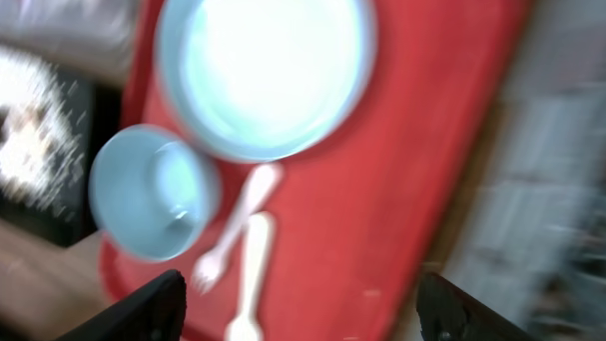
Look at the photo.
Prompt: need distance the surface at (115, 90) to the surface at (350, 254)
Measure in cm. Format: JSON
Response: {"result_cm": 28.8}

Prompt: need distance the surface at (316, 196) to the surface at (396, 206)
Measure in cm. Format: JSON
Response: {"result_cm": 6.9}

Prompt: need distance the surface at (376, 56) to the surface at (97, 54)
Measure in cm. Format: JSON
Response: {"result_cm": 28.4}

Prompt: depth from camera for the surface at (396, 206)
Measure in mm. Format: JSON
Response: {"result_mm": 271}

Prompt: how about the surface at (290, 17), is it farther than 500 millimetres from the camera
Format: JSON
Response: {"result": false}

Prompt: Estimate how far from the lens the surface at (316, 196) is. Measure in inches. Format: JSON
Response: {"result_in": 11.4}

